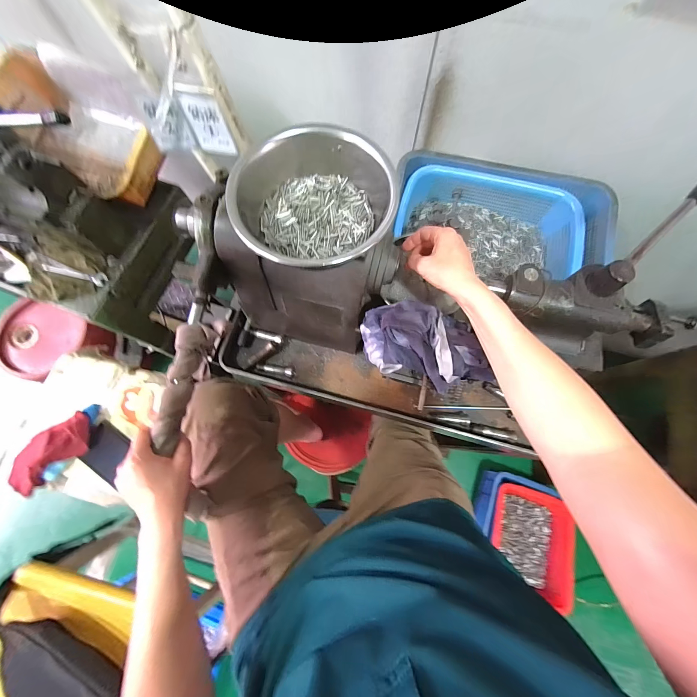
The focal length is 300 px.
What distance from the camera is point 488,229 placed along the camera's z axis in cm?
63.2

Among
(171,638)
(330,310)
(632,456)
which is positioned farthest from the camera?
(330,310)

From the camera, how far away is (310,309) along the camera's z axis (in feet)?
1.62

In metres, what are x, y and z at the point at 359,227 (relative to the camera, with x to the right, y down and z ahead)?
(0.013, -0.148, 0.365)

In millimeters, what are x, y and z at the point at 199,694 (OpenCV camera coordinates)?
(-135, 314, 271)

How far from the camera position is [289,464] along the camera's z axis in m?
1.12

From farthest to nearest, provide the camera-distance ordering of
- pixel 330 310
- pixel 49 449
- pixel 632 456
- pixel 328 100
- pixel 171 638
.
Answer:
pixel 328 100, pixel 49 449, pixel 330 310, pixel 171 638, pixel 632 456

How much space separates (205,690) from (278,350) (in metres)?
0.47

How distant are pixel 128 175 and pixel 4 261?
0.38 metres

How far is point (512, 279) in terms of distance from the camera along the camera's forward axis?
39.1cm

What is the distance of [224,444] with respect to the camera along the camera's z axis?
0.45 metres

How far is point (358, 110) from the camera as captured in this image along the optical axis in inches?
27.27

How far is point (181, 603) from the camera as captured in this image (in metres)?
0.30

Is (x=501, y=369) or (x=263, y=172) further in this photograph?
(x=263, y=172)

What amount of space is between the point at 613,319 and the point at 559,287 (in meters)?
0.08

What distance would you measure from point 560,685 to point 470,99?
0.81 metres

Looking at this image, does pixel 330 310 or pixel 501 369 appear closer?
pixel 501 369

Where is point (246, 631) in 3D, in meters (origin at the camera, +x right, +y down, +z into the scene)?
(-0.124, 0.344, 0.364)

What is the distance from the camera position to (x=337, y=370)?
0.62m

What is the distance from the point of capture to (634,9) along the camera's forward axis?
0.42 meters

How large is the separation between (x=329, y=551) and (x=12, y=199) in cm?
83.1

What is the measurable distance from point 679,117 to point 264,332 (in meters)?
0.82

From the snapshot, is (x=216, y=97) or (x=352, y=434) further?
(x=352, y=434)
